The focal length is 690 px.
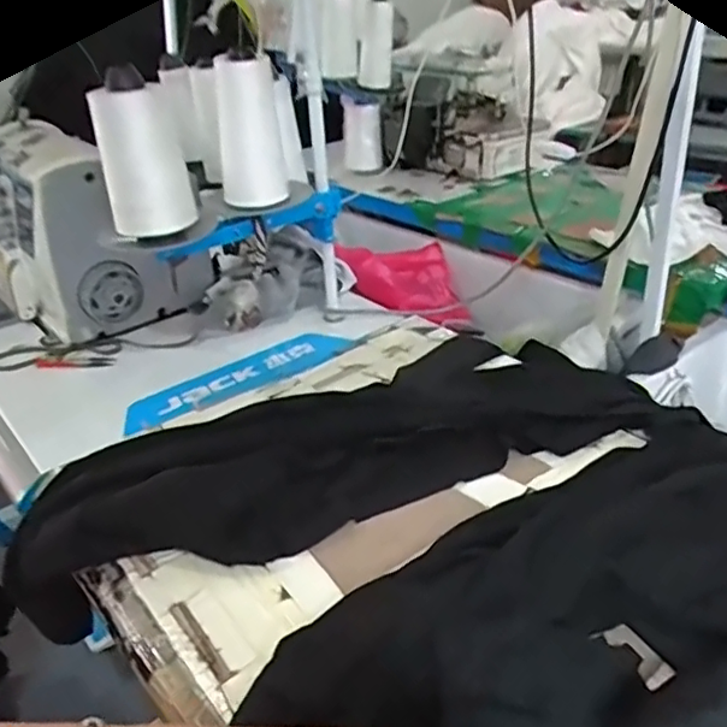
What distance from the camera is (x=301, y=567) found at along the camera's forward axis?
0.570 meters

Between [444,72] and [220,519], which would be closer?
[220,519]

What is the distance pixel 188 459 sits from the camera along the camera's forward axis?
0.616 metres

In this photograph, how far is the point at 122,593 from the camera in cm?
56.1

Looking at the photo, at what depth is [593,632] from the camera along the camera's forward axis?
1.537ft

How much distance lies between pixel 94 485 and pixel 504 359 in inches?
18.58

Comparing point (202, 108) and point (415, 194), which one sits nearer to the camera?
point (202, 108)

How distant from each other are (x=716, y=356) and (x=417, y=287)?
21.64 inches

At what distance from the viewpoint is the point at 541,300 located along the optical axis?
113.2 centimetres

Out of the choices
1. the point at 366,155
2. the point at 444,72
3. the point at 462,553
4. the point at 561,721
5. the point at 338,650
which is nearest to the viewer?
the point at 561,721

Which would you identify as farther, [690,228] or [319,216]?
[690,228]

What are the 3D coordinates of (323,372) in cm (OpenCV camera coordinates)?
(-4.9, 1.1, 83.8)

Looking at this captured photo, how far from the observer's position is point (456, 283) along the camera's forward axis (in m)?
1.351

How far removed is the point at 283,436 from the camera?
2.170ft

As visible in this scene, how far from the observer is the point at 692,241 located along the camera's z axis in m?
1.081

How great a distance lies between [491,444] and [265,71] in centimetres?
45.4

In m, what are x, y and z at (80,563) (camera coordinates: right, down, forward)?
(-0.241, 0.170, 0.588)

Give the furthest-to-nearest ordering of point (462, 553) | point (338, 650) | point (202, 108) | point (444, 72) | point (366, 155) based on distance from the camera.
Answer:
1. point (366, 155)
2. point (444, 72)
3. point (202, 108)
4. point (462, 553)
5. point (338, 650)

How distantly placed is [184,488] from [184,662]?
0.145m

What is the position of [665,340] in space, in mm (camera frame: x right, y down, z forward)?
(399, -31, 916)

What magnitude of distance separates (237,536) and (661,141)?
63.6 cm

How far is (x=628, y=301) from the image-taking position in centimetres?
103.8

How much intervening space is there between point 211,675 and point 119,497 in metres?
0.177
